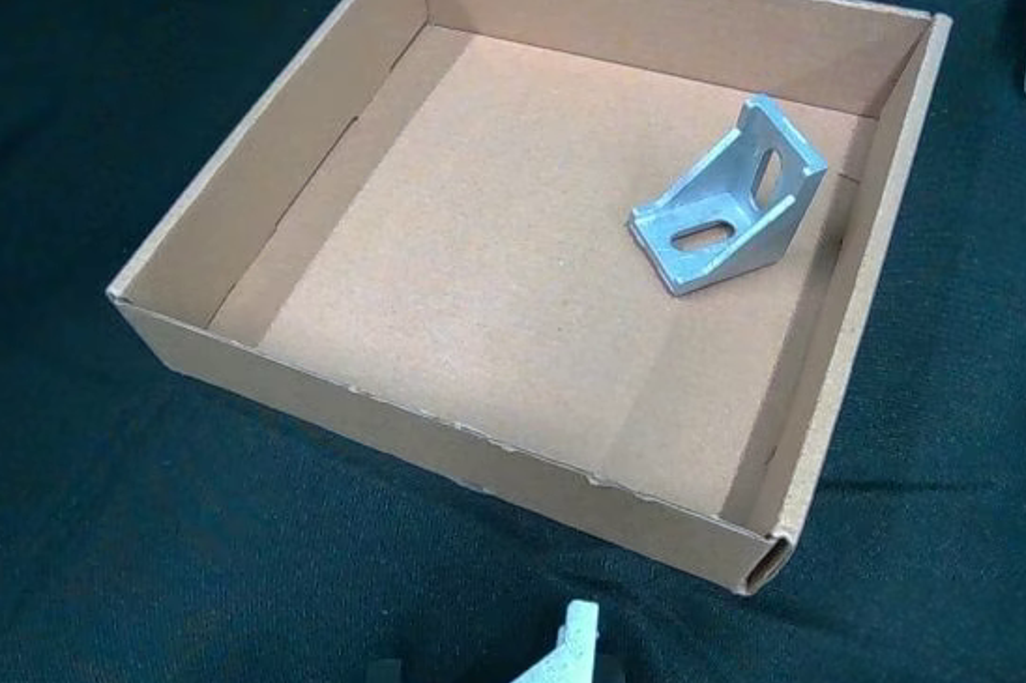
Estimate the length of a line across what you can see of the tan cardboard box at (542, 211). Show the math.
Real span: about 20.0 cm
Edges: (243, 118), (867, 313)
Apparent span = sqrt((867 - 243)^2 + (313 - 118)^2) = 654 px
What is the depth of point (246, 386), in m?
0.233
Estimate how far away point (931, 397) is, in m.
0.220
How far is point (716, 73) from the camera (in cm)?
28.7
